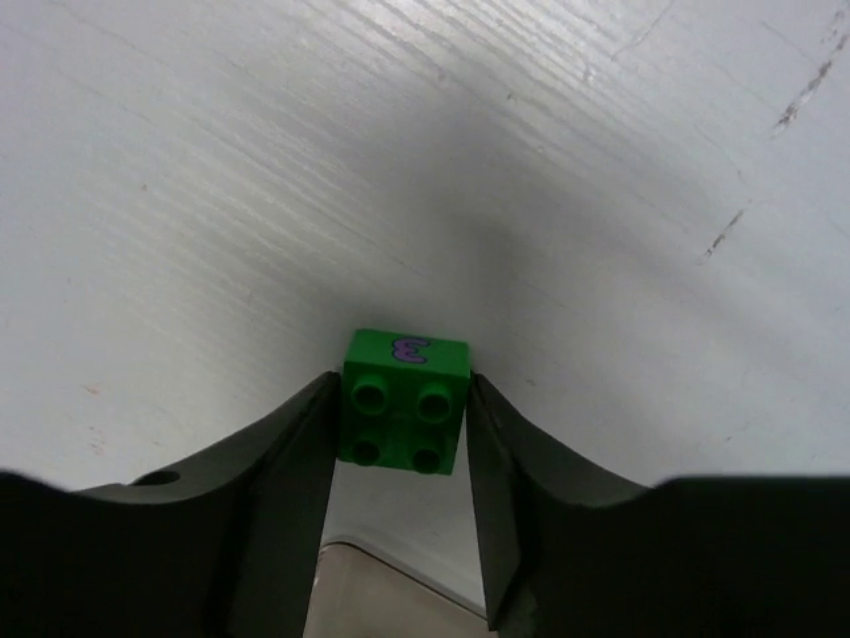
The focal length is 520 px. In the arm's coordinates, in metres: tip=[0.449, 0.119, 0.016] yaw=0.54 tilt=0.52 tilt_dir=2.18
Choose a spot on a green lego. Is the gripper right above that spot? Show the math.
Green lego: pixel (405, 384)
Where the gripper would land: (403, 384)
Offset right in the picture ≈ 0.002 m
Offset up in the picture ≈ 0.009 m
Picture right, in the arm's axes = (cos(yaw), sin(yaw)) = (cos(0.54), sin(0.54)) = (0.858, 0.514)
Picture up, in the arm's axes = (-sin(yaw), cos(yaw)) = (-0.514, 0.858)
Move = offset right × picture right + offset up × picture up = 0.002 × (0.858, 0.514) + 0.009 × (-0.514, 0.858) = (-0.003, 0.009) m
Goal = tip + move = (0.449, 0.119) + (-0.003, 0.009) = (0.446, 0.128) m
Length of the move = √((-0.003)² + 0.009²) = 0.009 m
Lined up (within 0.02 m)? 0.009 < 0.02, so yes
